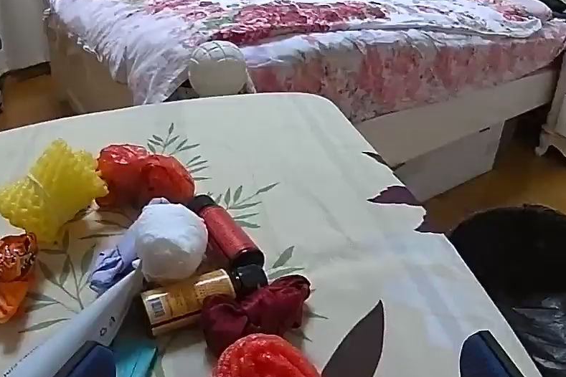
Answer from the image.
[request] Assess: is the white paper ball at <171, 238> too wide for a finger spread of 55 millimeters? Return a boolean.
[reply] False
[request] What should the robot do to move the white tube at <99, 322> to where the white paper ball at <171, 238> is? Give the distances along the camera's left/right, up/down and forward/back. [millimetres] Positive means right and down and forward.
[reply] 31, -40, 26
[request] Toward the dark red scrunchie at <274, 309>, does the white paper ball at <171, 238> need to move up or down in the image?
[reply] down
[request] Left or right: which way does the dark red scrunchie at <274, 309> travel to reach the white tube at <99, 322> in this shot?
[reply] left
